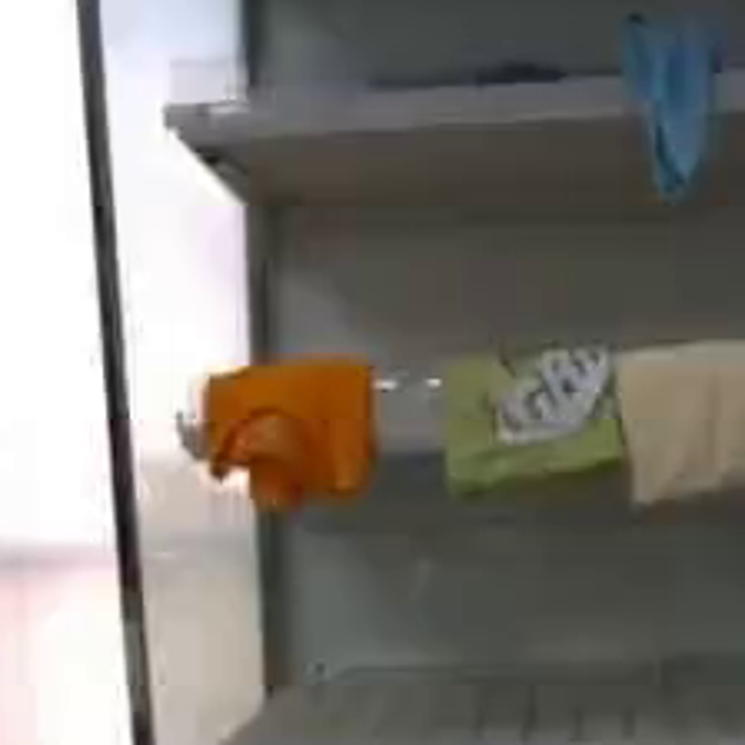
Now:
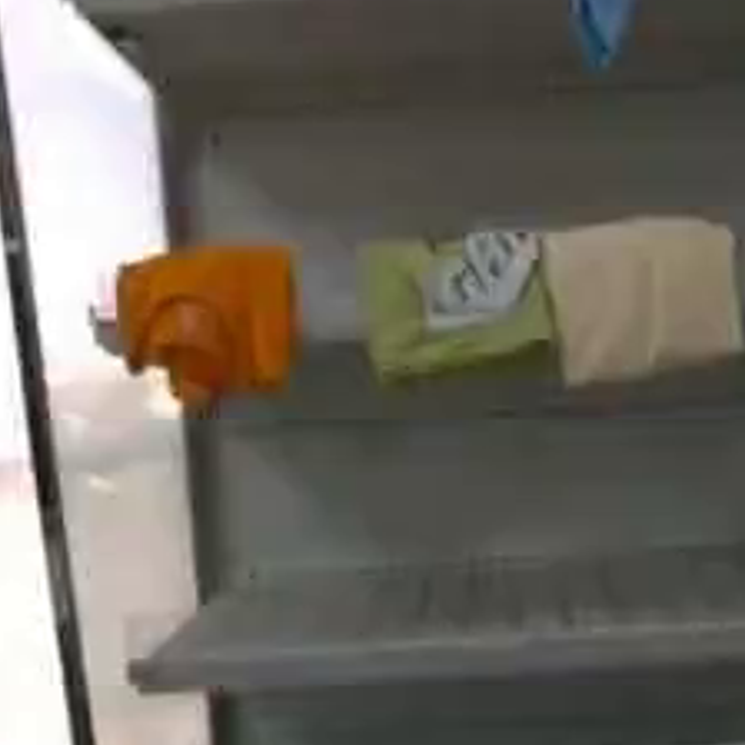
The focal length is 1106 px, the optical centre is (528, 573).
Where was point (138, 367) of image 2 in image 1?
[220, 472]
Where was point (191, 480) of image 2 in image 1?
[264, 577]
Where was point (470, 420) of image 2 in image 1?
[536, 526]
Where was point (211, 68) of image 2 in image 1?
[301, 189]
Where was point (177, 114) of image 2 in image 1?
[266, 228]
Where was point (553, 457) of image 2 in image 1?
[617, 564]
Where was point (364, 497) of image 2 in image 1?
[430, 597]
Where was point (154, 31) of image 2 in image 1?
[250, 157]
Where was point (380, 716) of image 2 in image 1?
out of view
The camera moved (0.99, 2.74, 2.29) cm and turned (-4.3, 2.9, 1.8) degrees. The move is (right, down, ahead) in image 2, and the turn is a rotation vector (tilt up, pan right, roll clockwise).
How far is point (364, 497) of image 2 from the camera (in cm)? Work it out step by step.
Same point in image 1: (430, 597)
Lens distortion: small
With the camera's turn undone = (430, 597) rotated by (4.3, -2.9, -1.8) degrees = (373, 518)
Disparity in y = 518 - 497 = 21 px
Pixels from centre = 518 - 573 = -55 px
Depth = (focal length * move down - pixels from centre * move ahead) / disparity = (1106 * 2.74 - (-55) * 2.29) / 21 = (3030.44 - (-125.95)) / 21 = 3156.39 / 21 = 150.3 cm
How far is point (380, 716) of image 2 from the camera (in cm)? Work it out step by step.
Same point in image 1: out of view, so can't triangulate
Depth: about 156.2 cm
